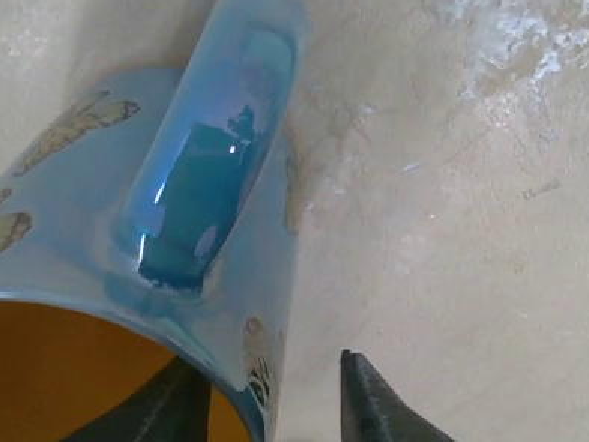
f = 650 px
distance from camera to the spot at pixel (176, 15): 7.6 in
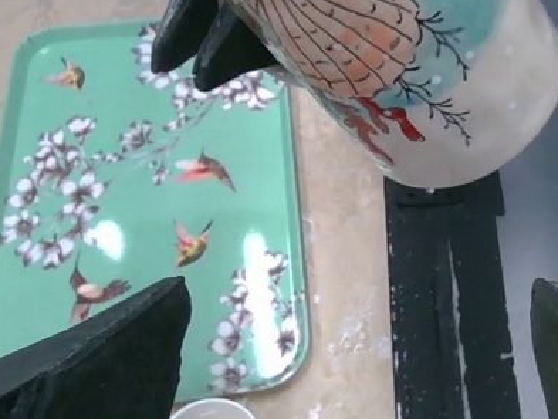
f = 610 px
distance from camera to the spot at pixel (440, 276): 23.1 in
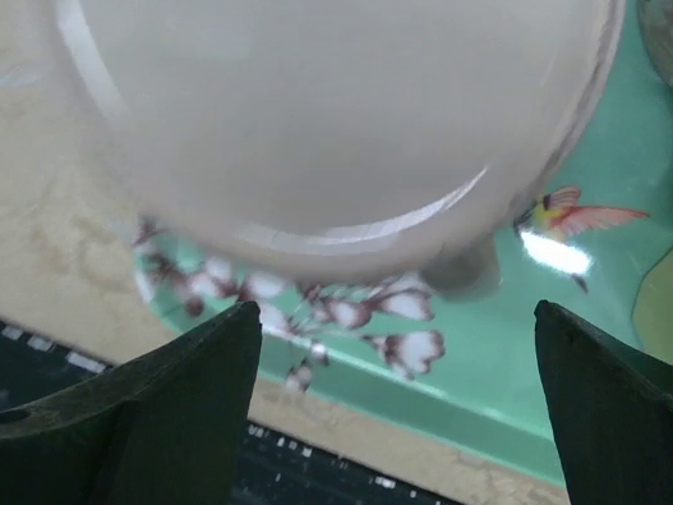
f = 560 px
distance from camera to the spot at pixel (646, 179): 7.7 in
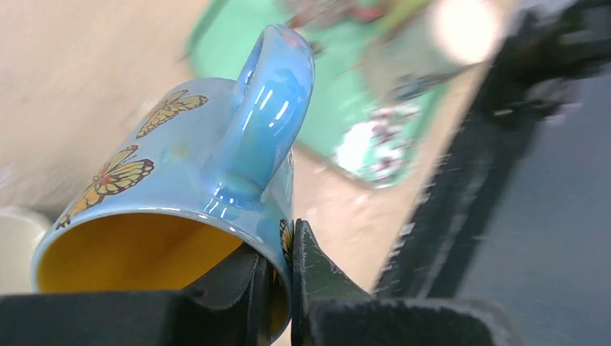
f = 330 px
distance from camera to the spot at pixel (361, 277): 16.6 in
